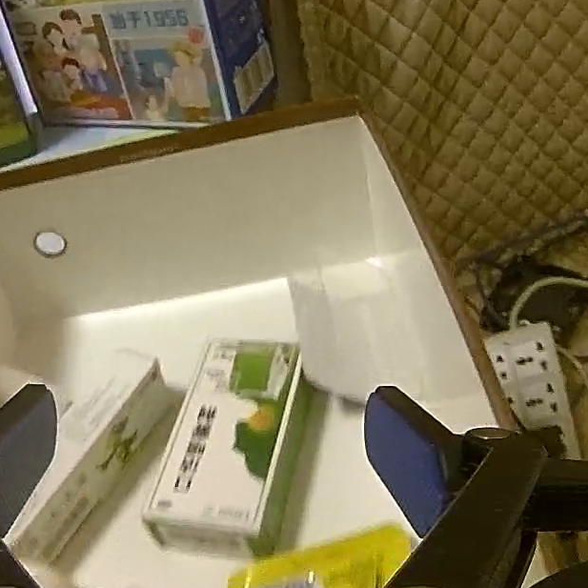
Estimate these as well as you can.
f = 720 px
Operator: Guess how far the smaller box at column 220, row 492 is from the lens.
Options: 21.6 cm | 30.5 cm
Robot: 30.5 cm
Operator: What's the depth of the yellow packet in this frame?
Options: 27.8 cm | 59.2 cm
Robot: 27.8 cm
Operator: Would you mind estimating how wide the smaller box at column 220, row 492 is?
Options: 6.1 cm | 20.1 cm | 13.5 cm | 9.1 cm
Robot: 6.1 cm
